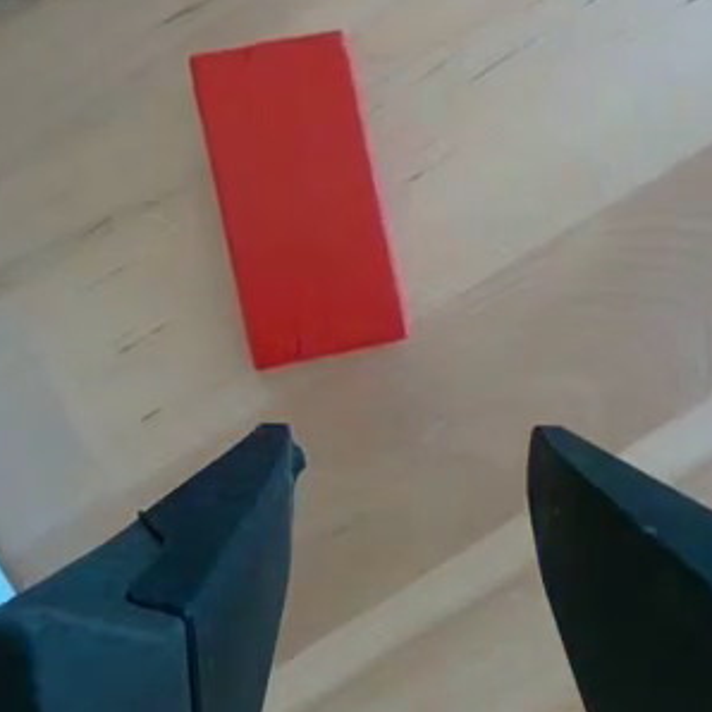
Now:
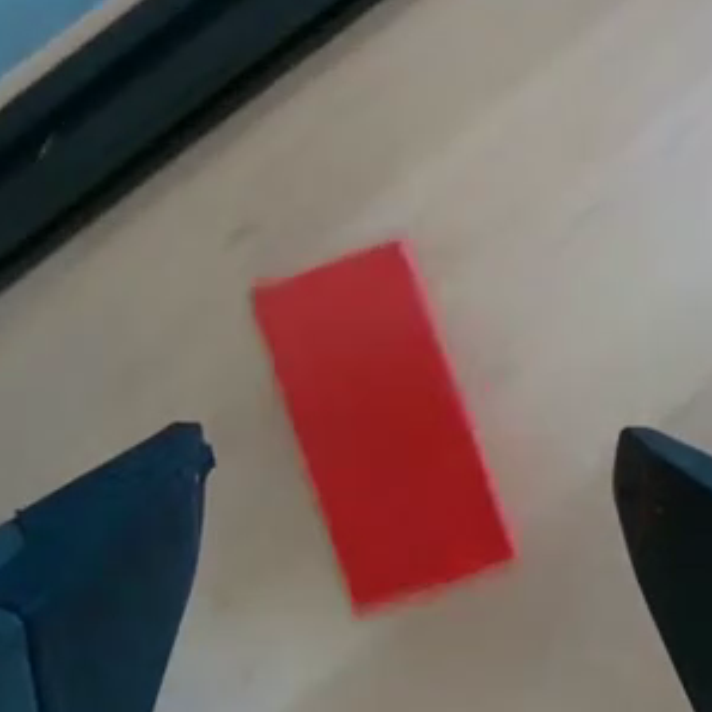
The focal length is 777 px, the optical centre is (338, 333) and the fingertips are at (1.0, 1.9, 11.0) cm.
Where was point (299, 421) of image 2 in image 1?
[222, 188]
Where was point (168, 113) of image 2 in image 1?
out of view
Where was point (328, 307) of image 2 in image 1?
[268, 83]
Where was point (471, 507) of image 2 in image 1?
[377, 285]
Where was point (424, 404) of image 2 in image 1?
[344, 187]
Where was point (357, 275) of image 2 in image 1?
[296, 60]
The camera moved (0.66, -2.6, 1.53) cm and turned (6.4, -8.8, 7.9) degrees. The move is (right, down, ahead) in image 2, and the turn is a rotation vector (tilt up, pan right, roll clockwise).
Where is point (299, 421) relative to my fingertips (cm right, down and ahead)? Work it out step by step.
In image 1: (222, 188)
Lens distortion: small
With the camera's turn undone = (222, 188) rotated by (-6.4, 8.8, -7.9) degrees = (330, 286)
Disparity in y = 286 − 421 = -135 px
Pixels from centre = 286 − 333 = -47 px
Depth = (focal length × move down − pixels from centre × move ahead) / disparity = (777 × (-2.6) − (-47) × 1.53) / (-135) = (-2020.2 − (-71.91)) / (-135) = -1948.29 / (-135) = 14.4 cm
Right of the camera = (x − centre x) × depth / focal length = (299 − 338) × 14.4 / 777 = -0.7 cm
Down from the camera = (y − centre y) × depth / focal length = (421 − 333) × 14.4 / 777 = 1.6 cm
Offset = (right, down, depth) − fingertips = (-0.7, 1.6, 14.4) − (1.0, 1.9, 11.0) = (-1.7, -0.3, 3.4) cm
Between the fingers? no
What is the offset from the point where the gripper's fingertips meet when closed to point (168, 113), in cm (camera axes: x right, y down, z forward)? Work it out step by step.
In image 1: out of view, so can't triangulate
Estimated depth ≈ 14.7 cm
Right of the camera = (x − centre x) × depth / focal length = (168 − 338) × 14.7 / 777 = -3.2 cm
Down from the camera = (y − centre y) × depth / focal length = (113 − 333) × 14.7 / 777 = -4.2 cm
Offset = (right, down, depth) − fingertips = (-3.2, -4.2, 14.7) − (1.0, 1.9, 11.0) = (-4.2, -6.1, 3.7) cm
Between the fingers? no
